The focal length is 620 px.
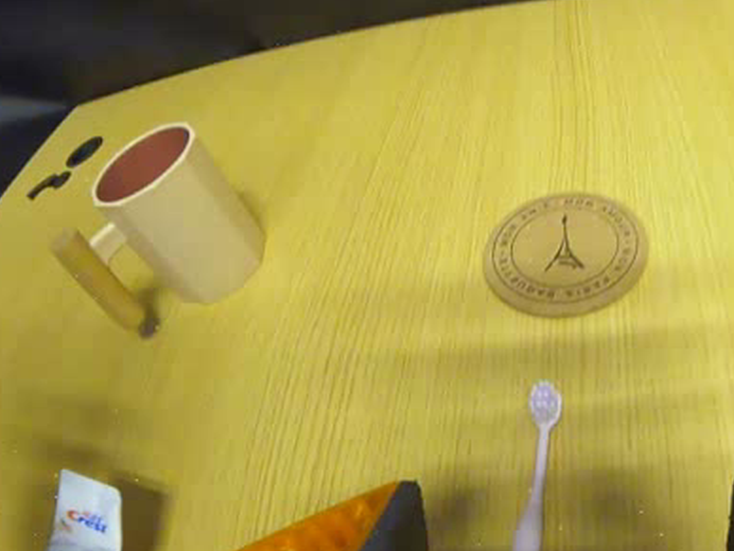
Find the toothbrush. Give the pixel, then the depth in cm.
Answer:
(521, 544), 22.9 cm

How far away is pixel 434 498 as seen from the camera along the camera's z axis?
25.9 cm

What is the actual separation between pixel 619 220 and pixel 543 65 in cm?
20.9

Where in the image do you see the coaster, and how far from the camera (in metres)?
(564, 252), 0.317 metres

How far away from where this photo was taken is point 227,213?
0.378m

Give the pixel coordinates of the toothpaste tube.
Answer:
(82, 531)

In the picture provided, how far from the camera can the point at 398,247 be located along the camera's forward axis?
14.60 inches

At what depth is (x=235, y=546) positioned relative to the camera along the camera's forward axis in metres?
0.277

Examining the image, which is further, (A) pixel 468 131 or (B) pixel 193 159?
(A) pixel 468 131

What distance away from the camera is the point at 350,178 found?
433 millimetres

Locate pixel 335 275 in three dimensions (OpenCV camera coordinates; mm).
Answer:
(-19, 0, 372)

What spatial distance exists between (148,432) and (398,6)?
48.5 centimetres

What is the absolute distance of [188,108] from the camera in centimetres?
61.8

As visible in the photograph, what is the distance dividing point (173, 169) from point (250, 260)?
93mm

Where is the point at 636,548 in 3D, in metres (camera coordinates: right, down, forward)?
(0.100, 0.130, 0.208)

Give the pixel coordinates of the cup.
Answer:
(178,213)

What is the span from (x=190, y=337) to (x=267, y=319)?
60 mm

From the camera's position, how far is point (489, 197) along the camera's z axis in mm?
370

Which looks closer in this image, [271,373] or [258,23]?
[271,373]

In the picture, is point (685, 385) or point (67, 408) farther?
point (67, 408)

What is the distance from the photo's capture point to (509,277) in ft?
1.049
